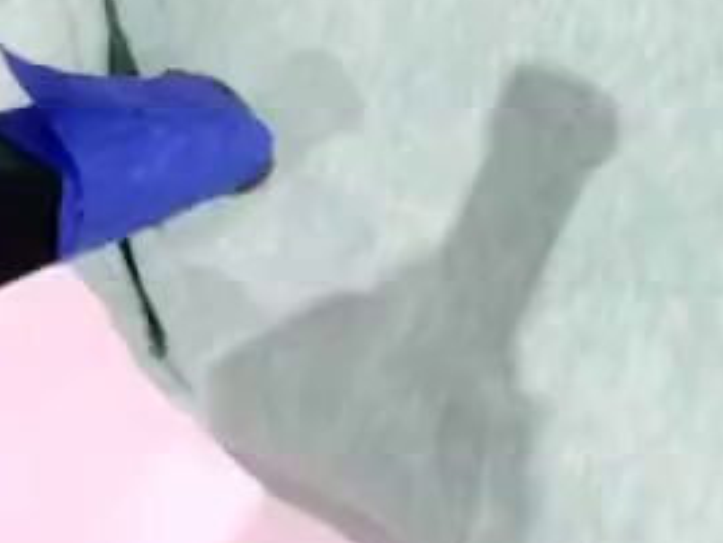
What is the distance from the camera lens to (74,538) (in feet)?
0.534

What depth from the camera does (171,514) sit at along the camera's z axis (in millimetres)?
155

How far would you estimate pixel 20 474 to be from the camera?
0.171m

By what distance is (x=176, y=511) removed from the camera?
0.506 feet
